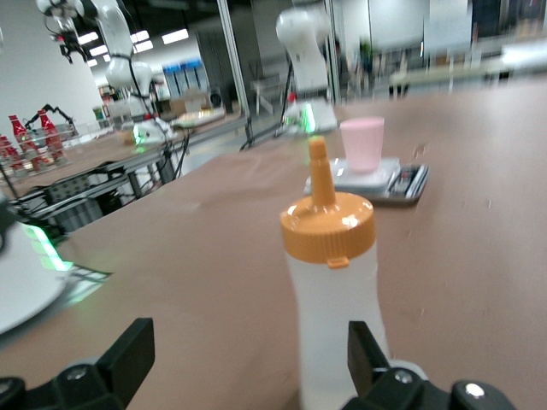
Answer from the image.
How far ahead of the fingertips, along the approach axis, is the bottle near (334, 289)? A rough figure will do.
18 mm
quick one: wrist camera frame, up or down for the fingers to point at the bottle near (334, 289)
(a) up
(b) down
(a)
how far sideways is the bottle near (334, 289) from the tool tip
(a) 43 mm to the left
(b) 43 mm to the right
(b)
